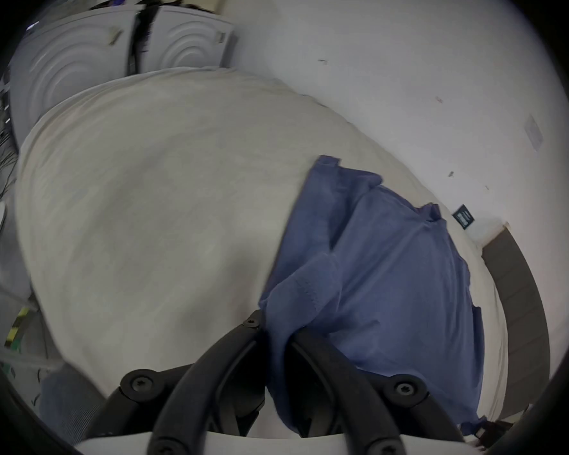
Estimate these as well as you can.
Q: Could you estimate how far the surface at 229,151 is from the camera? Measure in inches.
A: 8.8
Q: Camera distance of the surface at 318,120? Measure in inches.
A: 20.3
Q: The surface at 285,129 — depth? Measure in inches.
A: 13.4
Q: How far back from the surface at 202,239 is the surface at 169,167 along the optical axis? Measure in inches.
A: 1.2
